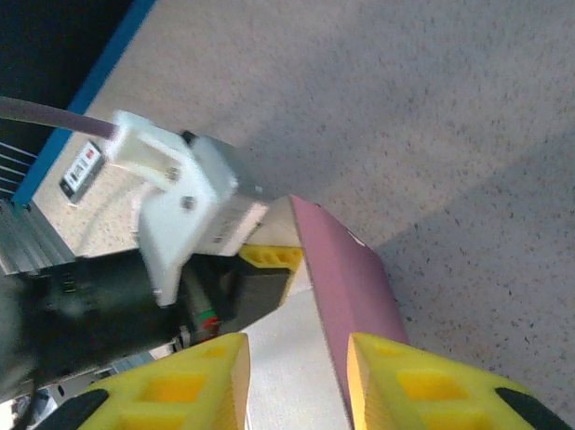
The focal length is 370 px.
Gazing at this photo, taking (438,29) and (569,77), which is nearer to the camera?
(569,77)

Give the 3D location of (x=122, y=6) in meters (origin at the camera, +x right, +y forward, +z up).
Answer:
(-0.279, 0.613, 0.354)

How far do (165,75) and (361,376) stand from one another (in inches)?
20.43

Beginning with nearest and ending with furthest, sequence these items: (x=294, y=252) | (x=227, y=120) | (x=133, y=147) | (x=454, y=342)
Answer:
(x=133, y=147)
(x=294, y=252)
(x=454, y=342)
(x=227, y=120)

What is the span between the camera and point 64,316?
0.538 feet

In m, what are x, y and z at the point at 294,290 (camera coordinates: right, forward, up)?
(0.006, 0.330, -0.068)

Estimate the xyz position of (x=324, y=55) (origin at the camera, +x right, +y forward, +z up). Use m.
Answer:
(0.039, 0.387, 0.171)

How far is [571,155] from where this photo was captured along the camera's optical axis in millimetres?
259

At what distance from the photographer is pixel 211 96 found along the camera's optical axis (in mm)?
450

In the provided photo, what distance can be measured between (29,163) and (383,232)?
2.039 ft

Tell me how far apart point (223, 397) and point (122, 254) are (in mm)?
150

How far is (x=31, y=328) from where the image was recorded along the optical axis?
0.16m

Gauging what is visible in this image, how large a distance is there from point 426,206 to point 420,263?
0.05 metres

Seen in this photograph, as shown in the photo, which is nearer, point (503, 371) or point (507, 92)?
point (503, 371)

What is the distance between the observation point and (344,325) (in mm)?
168

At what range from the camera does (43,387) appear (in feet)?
0.54

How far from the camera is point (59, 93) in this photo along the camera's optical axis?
1.998 feet

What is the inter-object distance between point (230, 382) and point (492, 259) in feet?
0.84

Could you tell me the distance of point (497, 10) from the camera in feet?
1.03

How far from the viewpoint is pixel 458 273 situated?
0.27 metres

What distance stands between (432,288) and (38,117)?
0.874 ft

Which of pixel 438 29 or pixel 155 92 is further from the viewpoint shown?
pixel 155 92

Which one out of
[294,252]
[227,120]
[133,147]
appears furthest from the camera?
[227,120]
